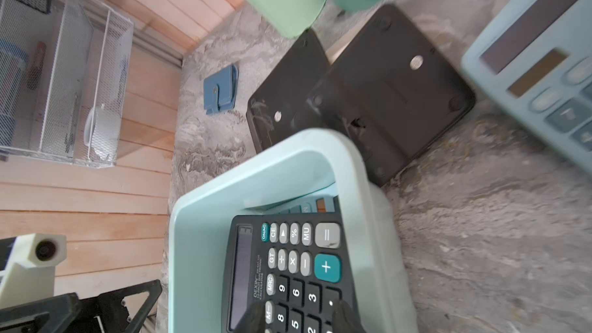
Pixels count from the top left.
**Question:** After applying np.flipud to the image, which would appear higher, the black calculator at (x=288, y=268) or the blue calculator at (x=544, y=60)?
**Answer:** The black calculator

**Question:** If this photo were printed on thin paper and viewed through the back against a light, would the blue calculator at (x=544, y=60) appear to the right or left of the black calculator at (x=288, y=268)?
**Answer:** Left

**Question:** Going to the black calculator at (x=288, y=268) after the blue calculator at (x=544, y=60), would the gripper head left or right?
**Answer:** Left

